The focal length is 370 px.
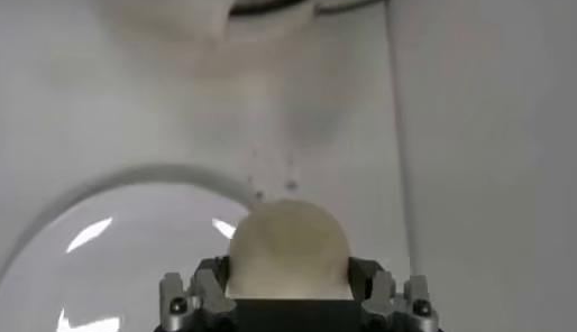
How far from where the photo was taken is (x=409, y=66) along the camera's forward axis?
19.02 inches

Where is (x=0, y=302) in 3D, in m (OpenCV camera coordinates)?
(-0.256, 0.121, 0.311)

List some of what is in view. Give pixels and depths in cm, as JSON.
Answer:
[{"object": "plate", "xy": [75, 294], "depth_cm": 34.0}]

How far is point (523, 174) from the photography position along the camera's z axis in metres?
0.350

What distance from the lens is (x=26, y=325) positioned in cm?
32.1

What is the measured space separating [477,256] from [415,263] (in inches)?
2.77

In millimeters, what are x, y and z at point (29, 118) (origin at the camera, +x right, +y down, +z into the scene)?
(-261, -48, 362)

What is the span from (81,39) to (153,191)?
0.181m

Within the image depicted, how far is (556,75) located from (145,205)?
386 mm

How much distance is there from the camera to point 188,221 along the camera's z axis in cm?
37.7

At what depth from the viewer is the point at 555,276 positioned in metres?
0.318

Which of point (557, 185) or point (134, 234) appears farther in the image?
point (134, 234)

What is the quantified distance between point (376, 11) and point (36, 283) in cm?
48.5

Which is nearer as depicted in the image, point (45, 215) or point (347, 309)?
point (347, 309)

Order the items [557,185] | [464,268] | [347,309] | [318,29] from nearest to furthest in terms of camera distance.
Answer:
[347,309]
[557,185]
[464,268]
[318,29]

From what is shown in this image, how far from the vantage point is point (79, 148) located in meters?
0.369

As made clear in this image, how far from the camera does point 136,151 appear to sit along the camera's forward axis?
38.3 cm

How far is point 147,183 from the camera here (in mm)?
364
